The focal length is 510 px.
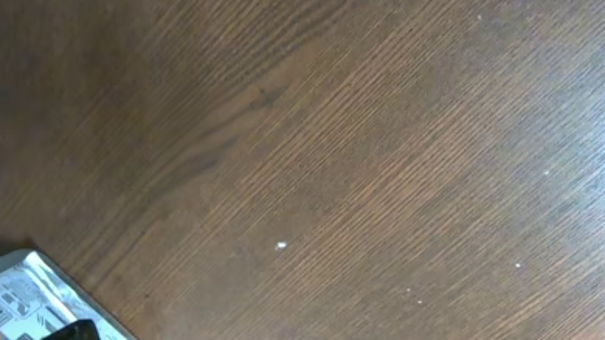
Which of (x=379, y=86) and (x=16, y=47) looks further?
(x=16, y=47)

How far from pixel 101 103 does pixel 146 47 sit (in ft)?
0.138

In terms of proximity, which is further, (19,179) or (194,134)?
(19,179)

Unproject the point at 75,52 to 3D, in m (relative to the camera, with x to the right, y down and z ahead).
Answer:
(-0.124, -0.065, 0.286)

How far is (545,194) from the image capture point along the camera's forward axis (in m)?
0.263

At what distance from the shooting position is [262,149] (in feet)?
0.925

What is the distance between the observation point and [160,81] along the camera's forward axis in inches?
11.10

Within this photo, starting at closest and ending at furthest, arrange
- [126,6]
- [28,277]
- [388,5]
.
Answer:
[388,5] → [126,6] → [28,277]

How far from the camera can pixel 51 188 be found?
309mm

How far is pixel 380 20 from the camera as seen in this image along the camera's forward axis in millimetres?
255

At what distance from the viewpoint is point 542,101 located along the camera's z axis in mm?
252

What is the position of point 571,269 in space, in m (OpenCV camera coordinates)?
(0.151, 0.056, 0.271)

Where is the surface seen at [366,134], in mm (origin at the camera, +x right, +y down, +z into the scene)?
(35, -19, 271)

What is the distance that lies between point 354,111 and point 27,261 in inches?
8.11

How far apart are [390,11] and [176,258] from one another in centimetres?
18.7

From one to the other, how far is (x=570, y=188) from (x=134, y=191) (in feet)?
0.803

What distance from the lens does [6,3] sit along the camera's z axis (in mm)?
285

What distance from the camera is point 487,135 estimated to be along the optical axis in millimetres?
260

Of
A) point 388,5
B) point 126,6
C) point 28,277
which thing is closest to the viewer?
point 388,5

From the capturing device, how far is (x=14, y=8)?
0.936 feet

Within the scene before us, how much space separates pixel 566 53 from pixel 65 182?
0.941ft

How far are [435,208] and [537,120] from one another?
0.235 ft

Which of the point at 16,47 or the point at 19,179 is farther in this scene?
the point at 19,179
